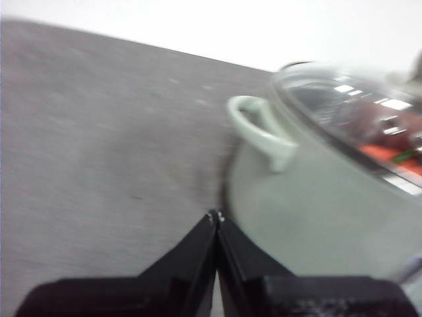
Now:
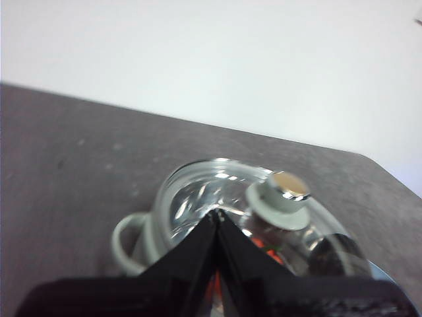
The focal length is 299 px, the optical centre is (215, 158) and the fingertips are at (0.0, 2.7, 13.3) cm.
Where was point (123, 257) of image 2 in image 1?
[250, 125]
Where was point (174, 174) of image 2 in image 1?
[282, 72]
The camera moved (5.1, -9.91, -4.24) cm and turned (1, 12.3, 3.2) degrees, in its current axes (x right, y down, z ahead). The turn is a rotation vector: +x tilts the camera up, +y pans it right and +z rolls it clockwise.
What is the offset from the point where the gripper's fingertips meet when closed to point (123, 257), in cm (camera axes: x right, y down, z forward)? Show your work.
Same point in image 1: (250, 125)
Lens distortion: small
With the camera's turn undone = (250, 125) rotated by (-1, -12.3, -3.2) degrees = (184, 130)
Shift in y = 130 - 257 = -127 px
Pixels from centre = 130 - 158 = -28 px
Depth = (focal length * move down - pixels from centre * move ahead) / shift = (299 * (-9.91) - (-28) * (-4.24)) / (-127) = (-2963.09 - 118.72) / (-127) = -3081.81 / (-127) = 24.3 cm
Right of the camera = (x - centre x) * depth / focal length = (123 - 215) * 24.3 / 299 = -7.5 cm
Down from the camera = (y - centre y) * depth / focal length = (257 - 158) * 24.3 / 299 = 8.0 cm
Offset = (right, down, depth) - fingertips = (-7.5, 8.0, 24.3) - (0.0, 2.7, 13.3) = (-7.5, 5.3, 11.0) cm
Would the fingertips close on that exact spot? no
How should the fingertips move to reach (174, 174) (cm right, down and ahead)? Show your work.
Same point in image 1: (282, 72)
Lens distortion: small
With the camera's turn undone = (282, 72) rotated by (-1, -12.3, -3.2) degrees = (212, 78)
Shift in y = 78 - 174 = -96 px
Pixels from centre = 78 - 158 = -80 px
Depth = (focal length * move down - pixels from centre * move ahead) / shift = (299 * (-9.91) - (-80) * (-4.24)) / (-96) = (-2963.09 - 339.2) / (-96) = -3302.29 / (-96) = 34.4 cm
Right of the camera = (x - centre x) * depth / focal length = (174 - 215) * 34.4 / 299 = -4.7 cm
Down from the camera = (y - centre y) * depth / focal length = (174 - 158) * 34.4 / 299 = 1.8 cm
Offset = (right, down, depth) - fingertips = (-4.7, 1.8, 34.4) - (0.0, 2.7, 13.3) = (-4.7, -0.9, 21.1) cm
Would the fingertips close on that exact spot? no
